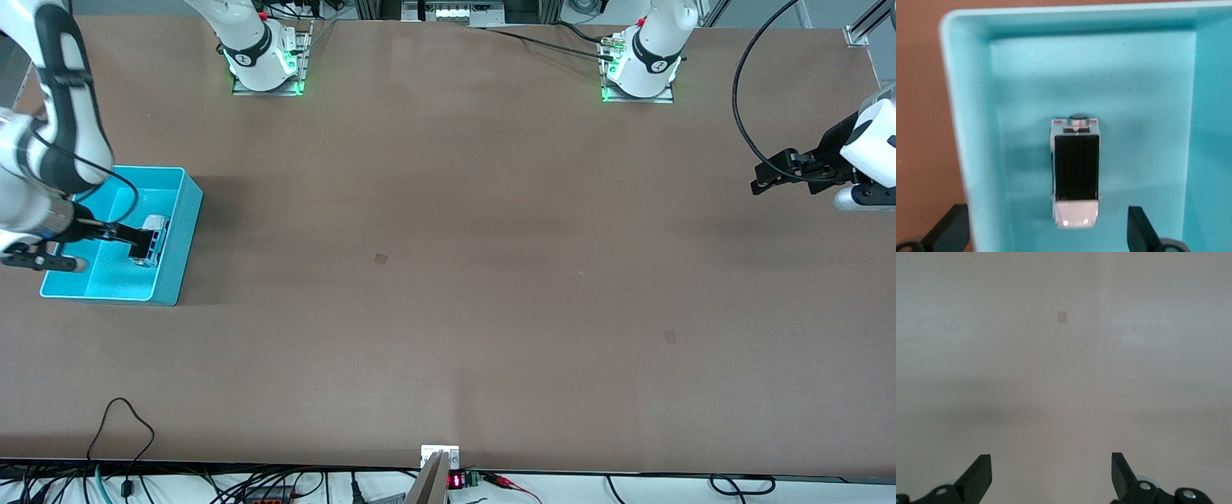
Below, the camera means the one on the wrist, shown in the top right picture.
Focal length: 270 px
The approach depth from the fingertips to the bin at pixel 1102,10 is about 4 centimetres.
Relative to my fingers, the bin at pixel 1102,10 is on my right.
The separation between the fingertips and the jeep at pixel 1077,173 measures 10 centimetres.
